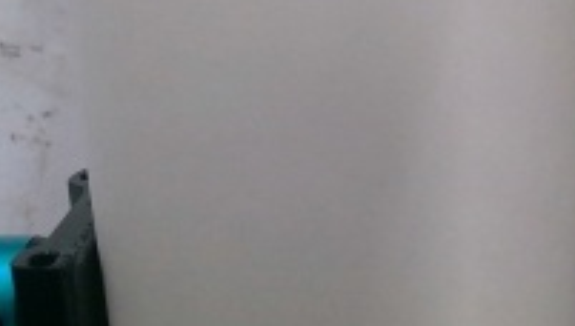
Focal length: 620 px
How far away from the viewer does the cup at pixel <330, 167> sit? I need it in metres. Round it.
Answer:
Somewhere near 0.07 m.
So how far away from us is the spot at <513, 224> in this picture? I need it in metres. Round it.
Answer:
The spot at <513, 224> sits about 0.07 m away.
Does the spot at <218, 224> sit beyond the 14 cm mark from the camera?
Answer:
No.
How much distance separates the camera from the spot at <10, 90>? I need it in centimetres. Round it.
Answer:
Somewhere near 22 cm.
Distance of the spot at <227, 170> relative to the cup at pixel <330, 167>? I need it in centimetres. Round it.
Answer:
Roughly 1 cm.
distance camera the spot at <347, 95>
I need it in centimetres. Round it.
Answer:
7 cm, roughly.
